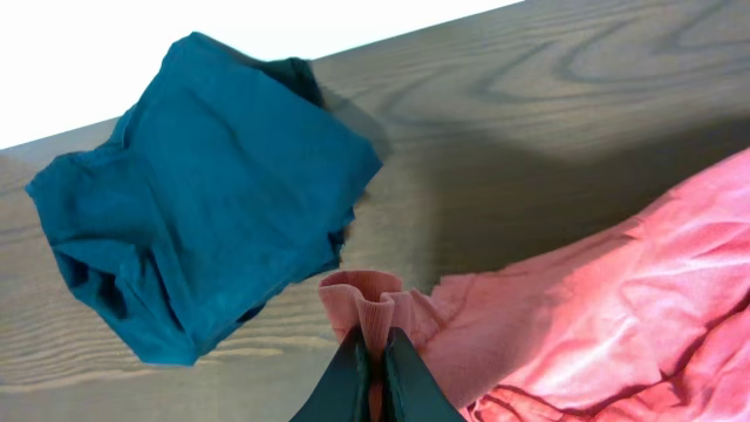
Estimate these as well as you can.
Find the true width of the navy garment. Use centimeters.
31.9 cm
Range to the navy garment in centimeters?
36.2 cm
